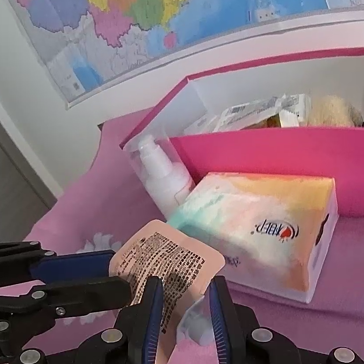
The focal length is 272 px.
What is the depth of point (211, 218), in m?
0.205
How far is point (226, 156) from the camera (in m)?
0.237
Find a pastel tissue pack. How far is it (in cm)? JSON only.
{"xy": [255, 226], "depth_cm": 18.0}
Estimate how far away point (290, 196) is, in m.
0.187
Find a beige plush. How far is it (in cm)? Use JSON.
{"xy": [330, 106], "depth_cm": 18.8}
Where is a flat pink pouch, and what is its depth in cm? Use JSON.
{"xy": [171, 253], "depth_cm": 14.2}
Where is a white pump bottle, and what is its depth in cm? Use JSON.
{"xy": [163, 178], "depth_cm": 24.7}
